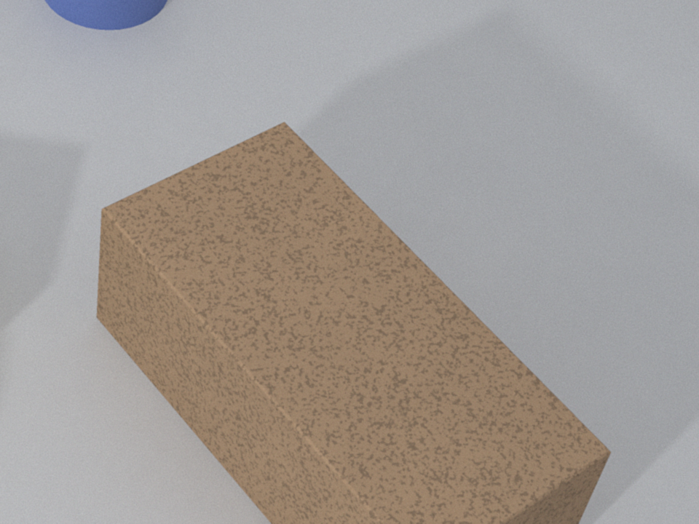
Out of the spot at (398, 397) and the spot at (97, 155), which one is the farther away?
The spot at (97, 155)
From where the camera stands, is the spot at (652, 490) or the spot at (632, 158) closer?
The spot at (652, 490)
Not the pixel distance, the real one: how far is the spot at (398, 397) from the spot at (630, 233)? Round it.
20 cm
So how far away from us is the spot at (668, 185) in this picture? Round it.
79 cm
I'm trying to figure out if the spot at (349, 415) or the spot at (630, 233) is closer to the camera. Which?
The spot at (349, 415)
